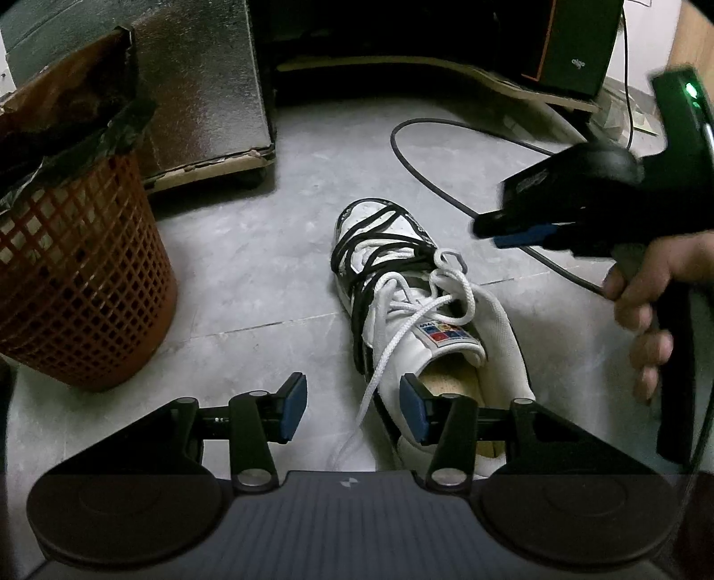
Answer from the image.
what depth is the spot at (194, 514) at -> I'd say 4.6 centimeters.
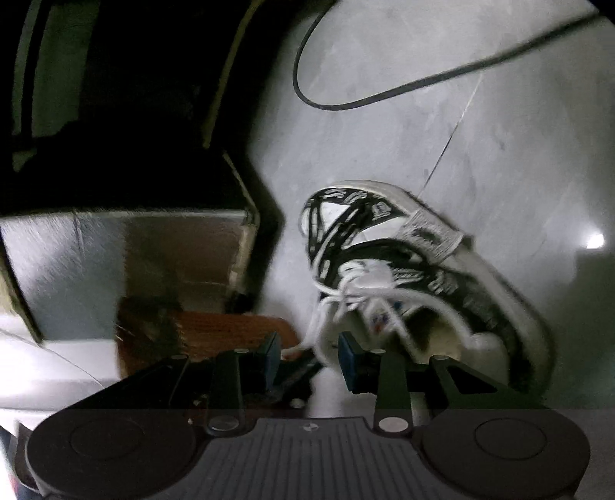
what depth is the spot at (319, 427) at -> I'd say 5.4 centimeters.
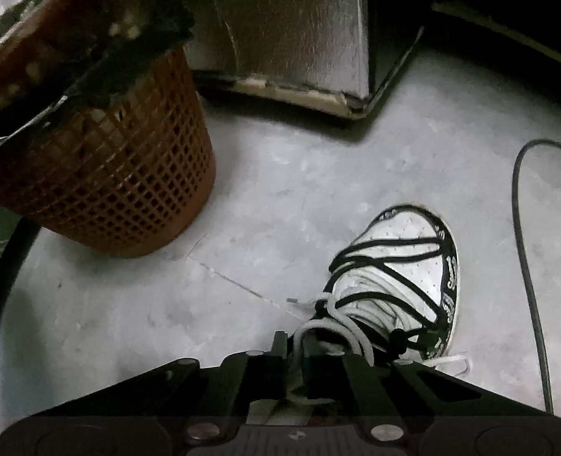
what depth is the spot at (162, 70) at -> I'd say 19.9 centimeters.
